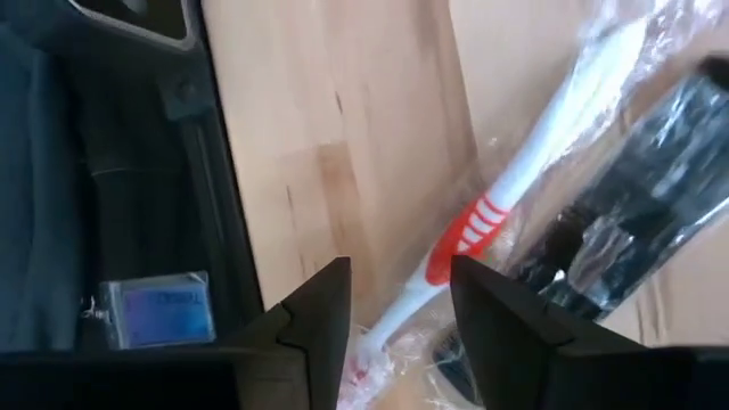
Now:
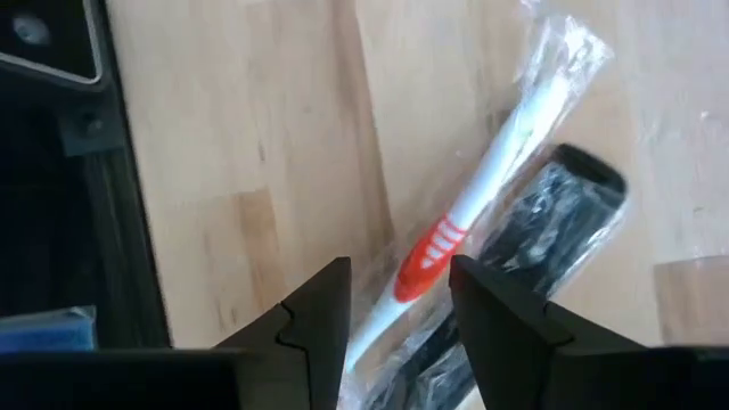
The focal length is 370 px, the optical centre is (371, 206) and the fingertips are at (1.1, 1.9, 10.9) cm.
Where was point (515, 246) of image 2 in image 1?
[630, 185]
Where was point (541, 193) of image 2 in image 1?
[670, 115]
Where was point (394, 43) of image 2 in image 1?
out of view
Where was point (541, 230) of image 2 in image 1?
[668, 163]
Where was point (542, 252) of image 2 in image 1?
[668, 191]
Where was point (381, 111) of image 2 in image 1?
[465, 47]
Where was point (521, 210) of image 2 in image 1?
[640, 136]
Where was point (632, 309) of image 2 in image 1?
out of view
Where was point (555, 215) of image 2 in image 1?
[689, 144]
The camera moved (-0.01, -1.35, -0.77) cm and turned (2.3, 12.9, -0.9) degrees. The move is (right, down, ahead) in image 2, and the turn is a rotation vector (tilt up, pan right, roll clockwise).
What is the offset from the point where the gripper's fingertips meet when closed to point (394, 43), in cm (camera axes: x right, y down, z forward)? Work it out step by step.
Match in image 1: out of view, so can't triangulate
Estimated depth ≈ 13.6 cm
Right of the camera = (x − centre x) × depth ÷ focal length = (394 − 371) × 13.6 ÷ 370 = 0.8 cm
Down from the camera = (y − centre y) × depth ÷ focal length = (43 − 206) × 13.6 ÷ 370 = -6.0 cm
Offset = (right, down, depth) − fingertips = (0.8, -6.0, 13.6) − (1.1, 1.9, 10.9) = (-0.3, -7.9, 2.7) cm
Would the fingertips close on that exact spot? no
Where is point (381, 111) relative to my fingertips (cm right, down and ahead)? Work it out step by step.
Match in image 1: (465, 47)
Lens distortion: small
Without the rotation = (465, 47) rotated by (-2.3, -12.9, 0.9) degrees = (381, 70)
Disparity in y = 70 − 111 = -41 px
Pixels from centre = 70 − 206 = -136 px
Depth = (focal length × move down − pixels from centre × move ahead) ÷ disparity = (370 × (-1.35) − (-136) × (-0.77)) ÷ (-41) = (-499.5 − 104.72) ÷ (-41) = -604.22 ÷ (-41) = 14.7 cm
Right of the camera = (x − centre x) × depth ÷ focal length = (381 − 371) × 14.7 ÷ 370 = 0.4 cm
Down from the camera = (y − centre y) × depth ÷ focal length = (111 − 206) × 14.7 ÷ 370 = -3.8 cm
Offset = (right, down, depth) − fingertips = (0.4, -3.8, 14.7) − (1.1, 1.9, 10.9) = (-0.7, -5.7, 3.8) cm
Would the fingertips close on that exact spot? no
